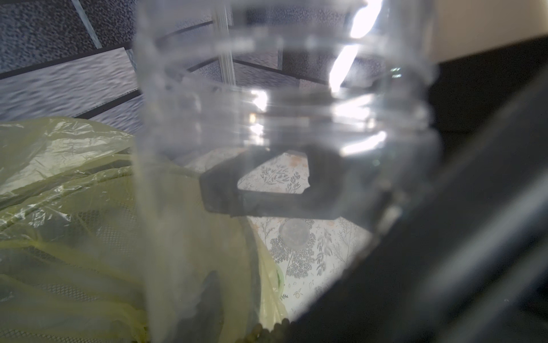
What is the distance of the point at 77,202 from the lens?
185 mm

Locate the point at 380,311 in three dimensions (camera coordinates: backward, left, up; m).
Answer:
(-0.053, -0.028, -0.036)

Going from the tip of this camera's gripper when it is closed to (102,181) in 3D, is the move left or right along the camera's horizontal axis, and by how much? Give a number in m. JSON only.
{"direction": "left", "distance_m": 0.175}

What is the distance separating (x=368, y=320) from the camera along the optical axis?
6.6cm

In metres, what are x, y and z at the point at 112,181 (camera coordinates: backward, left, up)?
(-0.198, 0.170, -0.011)

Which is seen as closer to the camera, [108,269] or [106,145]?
[106,145]

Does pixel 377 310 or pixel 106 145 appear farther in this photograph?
pixel 106 145

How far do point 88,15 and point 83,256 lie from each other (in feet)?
1.355

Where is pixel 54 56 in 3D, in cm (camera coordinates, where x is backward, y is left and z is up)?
(-33.4, 38.8, 18.5)

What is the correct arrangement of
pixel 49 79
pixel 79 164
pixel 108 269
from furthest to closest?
pixel 49 79 > pixel 108 269 > pixel 79 164

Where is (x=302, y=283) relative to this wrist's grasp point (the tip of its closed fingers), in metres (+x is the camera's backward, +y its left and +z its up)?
(-0.286, -0.052, -0.159)

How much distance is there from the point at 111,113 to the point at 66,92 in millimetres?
79

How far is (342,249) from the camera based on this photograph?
16.94 inches

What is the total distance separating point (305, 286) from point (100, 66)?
0.589 metres

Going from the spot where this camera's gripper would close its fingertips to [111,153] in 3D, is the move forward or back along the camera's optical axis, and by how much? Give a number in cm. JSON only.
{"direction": "forward", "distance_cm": 9.6}

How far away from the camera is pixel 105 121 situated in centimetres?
42.9

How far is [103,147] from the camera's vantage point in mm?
188

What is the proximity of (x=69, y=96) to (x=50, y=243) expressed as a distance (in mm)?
332

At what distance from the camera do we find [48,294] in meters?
0.175

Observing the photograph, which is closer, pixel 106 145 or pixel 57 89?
pixel 106 145

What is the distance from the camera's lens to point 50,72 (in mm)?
336

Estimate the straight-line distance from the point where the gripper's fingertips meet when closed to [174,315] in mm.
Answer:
209

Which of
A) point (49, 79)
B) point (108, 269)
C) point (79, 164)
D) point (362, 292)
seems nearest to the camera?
point (362, 292)

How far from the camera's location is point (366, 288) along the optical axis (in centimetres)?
5.2

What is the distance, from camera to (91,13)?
35.9cm

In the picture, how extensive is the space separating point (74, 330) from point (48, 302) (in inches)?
1.66
